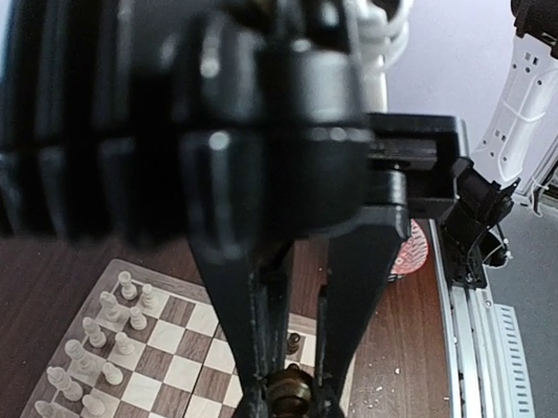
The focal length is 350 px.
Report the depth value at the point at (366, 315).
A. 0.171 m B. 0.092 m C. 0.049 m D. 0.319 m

B. 0.092 m

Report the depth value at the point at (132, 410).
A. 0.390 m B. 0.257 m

B. 0.257 m

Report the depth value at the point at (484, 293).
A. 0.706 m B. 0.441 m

B. 0.441 m

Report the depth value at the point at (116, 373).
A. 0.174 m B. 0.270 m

B. 0.270 m

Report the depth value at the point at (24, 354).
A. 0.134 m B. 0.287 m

B. 0.287 m

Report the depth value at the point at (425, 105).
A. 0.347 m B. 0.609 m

B. 0.609 m

